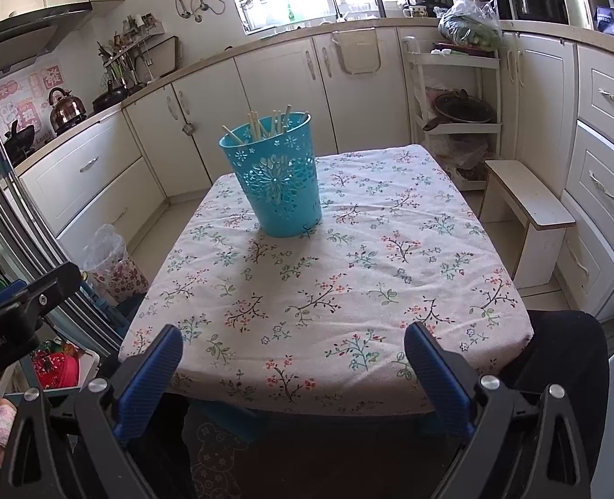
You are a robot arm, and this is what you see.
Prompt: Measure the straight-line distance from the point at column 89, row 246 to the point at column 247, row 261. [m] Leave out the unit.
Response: 0.914

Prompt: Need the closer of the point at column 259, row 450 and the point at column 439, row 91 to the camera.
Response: point at column 259, row 450

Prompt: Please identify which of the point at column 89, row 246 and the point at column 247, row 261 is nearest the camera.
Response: point at column 247, row 261

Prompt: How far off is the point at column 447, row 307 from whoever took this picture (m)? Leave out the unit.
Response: 0.254

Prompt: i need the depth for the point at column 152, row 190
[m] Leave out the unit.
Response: 1.465

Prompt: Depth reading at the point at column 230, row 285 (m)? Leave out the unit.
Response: 0.354

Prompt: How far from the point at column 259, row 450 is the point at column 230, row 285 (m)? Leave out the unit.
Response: 0.471

